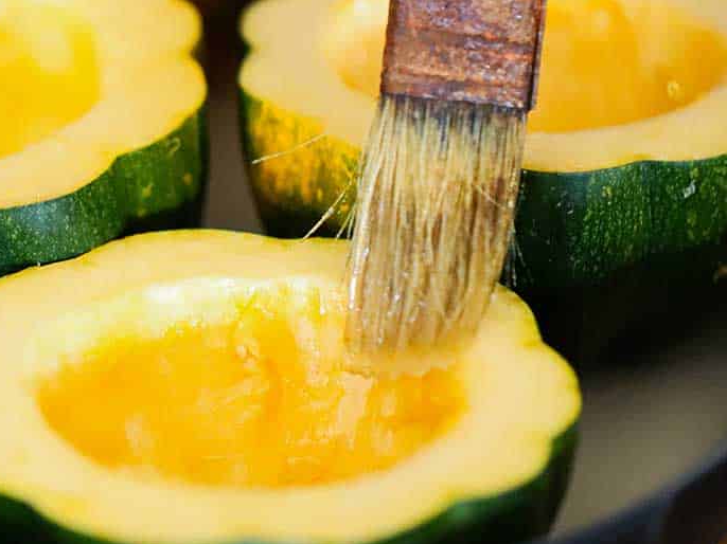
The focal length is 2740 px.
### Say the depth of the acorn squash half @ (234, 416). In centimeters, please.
approx. 50.6 centimeters

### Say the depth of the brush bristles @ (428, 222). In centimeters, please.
approx. 49.3 centimeters

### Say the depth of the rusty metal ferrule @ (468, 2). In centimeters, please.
approx. 48.2 centimeters

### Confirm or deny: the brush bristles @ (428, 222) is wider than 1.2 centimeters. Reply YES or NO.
YES

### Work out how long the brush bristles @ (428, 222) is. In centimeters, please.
approx. 5.0 centimeters

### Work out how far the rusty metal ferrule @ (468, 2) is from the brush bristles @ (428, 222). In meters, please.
approx. 0.041 meters

